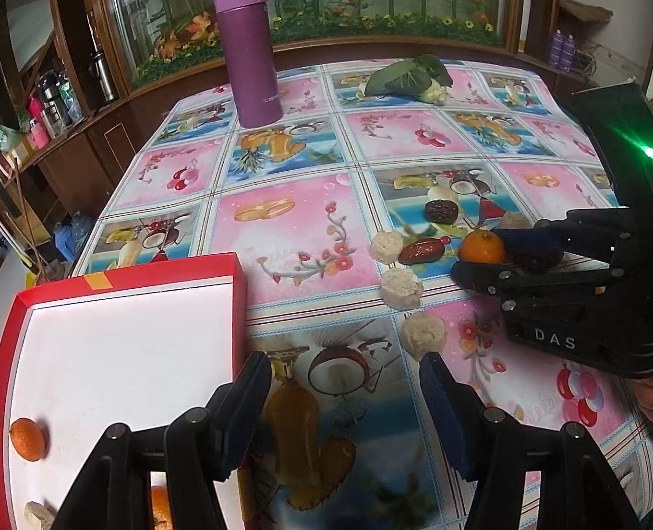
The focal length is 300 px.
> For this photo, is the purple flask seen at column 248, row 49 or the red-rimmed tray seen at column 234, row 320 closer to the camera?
the red-rimmed tray
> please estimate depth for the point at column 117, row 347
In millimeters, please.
around 168 millimeters
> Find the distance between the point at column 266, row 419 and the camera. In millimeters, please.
around 144 millimeters
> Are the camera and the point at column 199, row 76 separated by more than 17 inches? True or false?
true
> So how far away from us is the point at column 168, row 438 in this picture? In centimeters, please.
around 6.1 centimeters
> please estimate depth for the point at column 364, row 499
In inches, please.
around 4.4 inches
